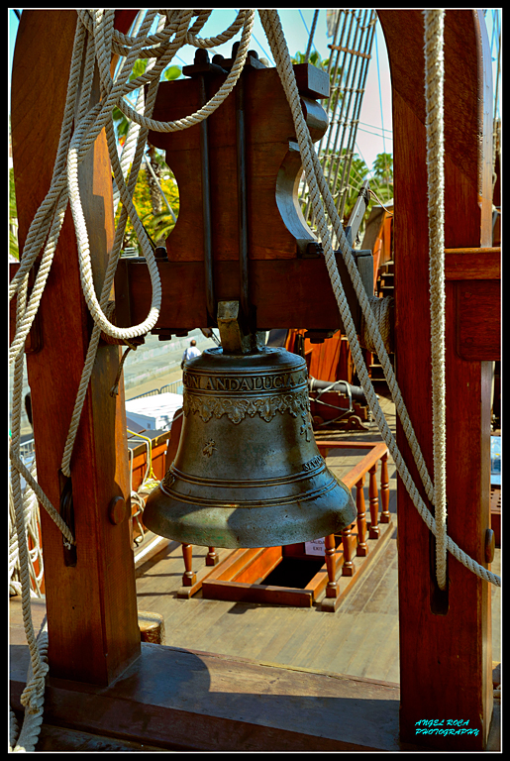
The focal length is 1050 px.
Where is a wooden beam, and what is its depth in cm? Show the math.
Location: (467, 223)
Endpoints: (448, 10), (448, 748)
Span in pixels = 748 - 10 = 738 px
Real span ≈ 134.1 cm
Distance = focal length · real span / span in pixels = 1050 · 134.1 / 738 = 190.8 cm
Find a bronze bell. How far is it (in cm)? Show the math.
Location: (247, 457)
Endpoints: (219, 320), (253, 546)
Span in pixels = √((253 - 219)² + (546 - 320)²) = 229 px
Real span ≈ 43.1 cm
Distance = focal length · real span / span in pixels = 1050 · 43.1 / 229 = 197.6 cm
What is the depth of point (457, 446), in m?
1.898
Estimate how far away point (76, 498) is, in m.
2.289
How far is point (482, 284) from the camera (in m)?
1.840
